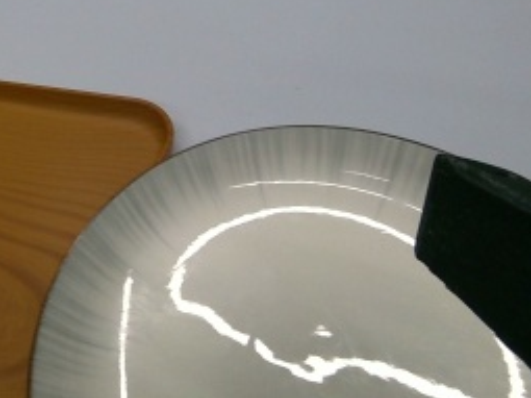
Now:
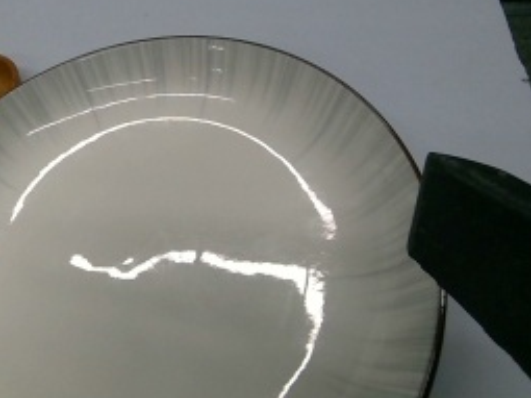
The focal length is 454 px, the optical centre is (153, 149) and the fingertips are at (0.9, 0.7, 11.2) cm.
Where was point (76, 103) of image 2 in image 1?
[243, 173]
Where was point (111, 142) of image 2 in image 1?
[278, 222]
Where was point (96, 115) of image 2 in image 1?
[262, 190]
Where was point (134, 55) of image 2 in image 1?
[314, 139]
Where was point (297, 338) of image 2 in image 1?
out of view
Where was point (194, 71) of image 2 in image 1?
[376, 170]
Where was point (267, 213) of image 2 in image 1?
[469, 342]
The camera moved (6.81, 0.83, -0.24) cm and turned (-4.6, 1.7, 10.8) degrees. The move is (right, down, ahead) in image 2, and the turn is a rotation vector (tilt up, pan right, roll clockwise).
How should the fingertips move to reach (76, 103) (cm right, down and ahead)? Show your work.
Match in image 1: (243, 173)
Lens distortion: small
Without the rotation = (243, 173) rotated by (4.6, -1.7, -10.8) degrees = (229, 121)
Disparity in x = 229 − 76 = 153 px
Pixels from centre = 229 − 153 = 76 px
Depth = (focal length × move right − pixels from centre × move ahead) / disparity = (454 × 6.81 − 76 × (-0.24)) / 153 = (3091.74 − (-18.24)) / 153 = 3109.98 / 153 = 20.3 cm
Right of the camera = (x − centre x) × depth / focal length = (76 − 153) × 20.3 / 454 = -3.4 cm
Down from the camera = (y − centre y) × depth / focal length = (103 − 149) × 20.3 / 454 = -2.1 cm
Offset = (right, down, depth) − fingertips = (-3.4, -2.1, 20.3) − (0.9, 0.7, 11.2) = (-4.3, -2.8, 9.1) cm
Between the fingers? no
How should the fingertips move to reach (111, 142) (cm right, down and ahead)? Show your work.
Match in image 1: (278, 222)
Lens distortion: small
Without the rotation = (278, 222) rotated by (4.6, -1.7, -10.8) degrees = (271, 162)
Disparity in x = 271 − 111 = 160 px
Pixels from centre = 271 − 153 = 118 px
Depth = (focal length × move right − pixels from centre × move ahead) / disparity = (454 × 6.81 − 118 × (-0.24)) / 160 = (3091.74 − (-28.32)) / 160 = 3120.06 / 160 = 19.5 cm
Right of the camera = (x − centre x) × depth / focal length = (111 − 153) × 19.5 / 454 = -1.8 cm
Down from the camera = (y − centre y) × depth / focal length = (142 − 149) × 19.5 / 454 = -0.3 cm
Offset = (right, down, depth) − fingertips = (-1.8, -0.3, 19.5) − (0.9, 0.7, 11.2) = (-2.7, -1.0, 8.3) cm
Between the fingers? no
